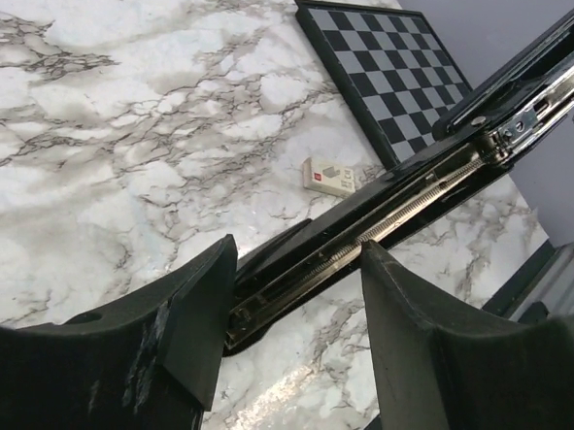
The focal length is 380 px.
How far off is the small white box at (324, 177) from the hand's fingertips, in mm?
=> 246
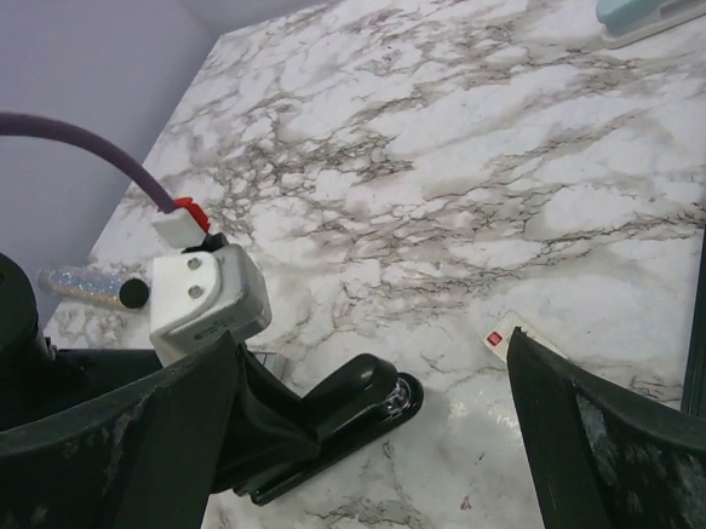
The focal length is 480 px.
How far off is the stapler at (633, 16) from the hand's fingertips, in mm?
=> 391
